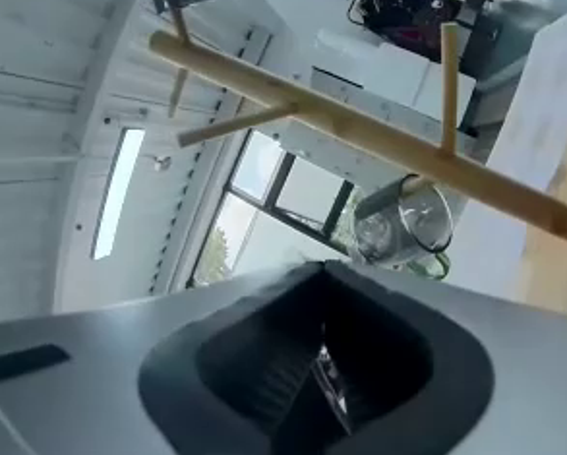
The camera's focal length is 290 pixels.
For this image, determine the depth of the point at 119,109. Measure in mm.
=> roughly 2163 millimeters
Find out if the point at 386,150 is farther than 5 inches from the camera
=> yes
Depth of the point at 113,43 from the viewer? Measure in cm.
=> roughly 157.5 centimeters
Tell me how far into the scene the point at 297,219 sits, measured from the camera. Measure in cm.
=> roughly 389.0 centimeters
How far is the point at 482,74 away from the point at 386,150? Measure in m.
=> roughly 2.748 meters
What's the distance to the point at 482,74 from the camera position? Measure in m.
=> roughly 1.951 meters
